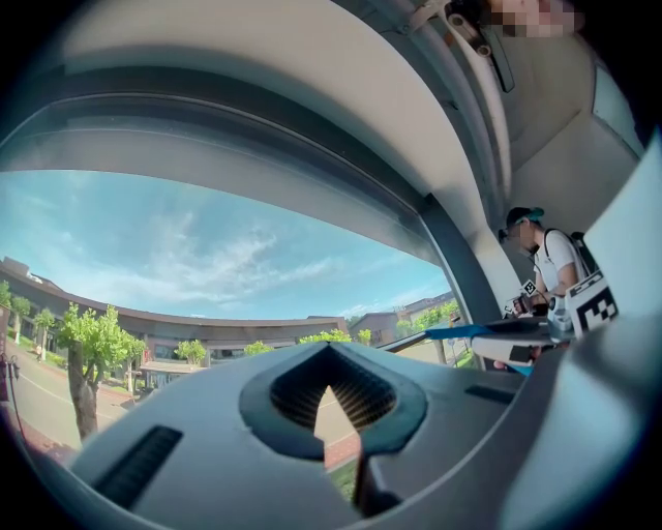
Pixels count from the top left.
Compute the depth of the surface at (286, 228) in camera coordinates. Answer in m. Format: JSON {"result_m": 0.444}
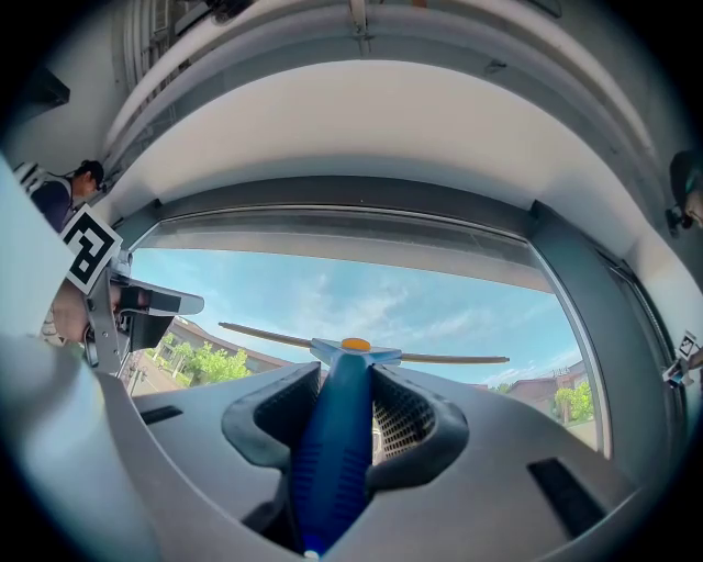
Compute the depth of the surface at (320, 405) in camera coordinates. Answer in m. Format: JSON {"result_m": 0.075}
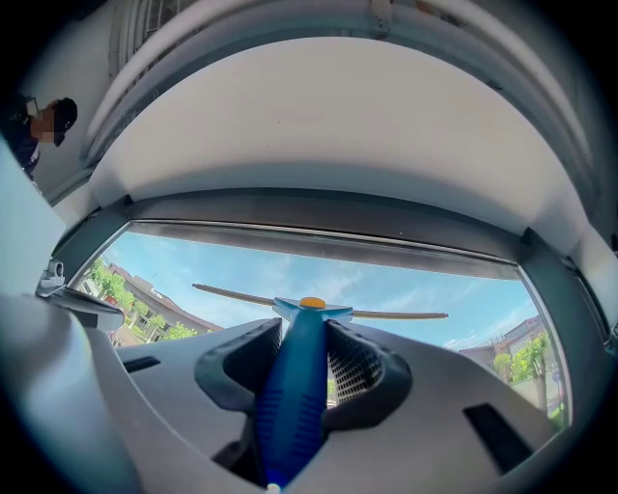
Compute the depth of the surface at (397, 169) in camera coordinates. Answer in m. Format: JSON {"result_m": 0.237}
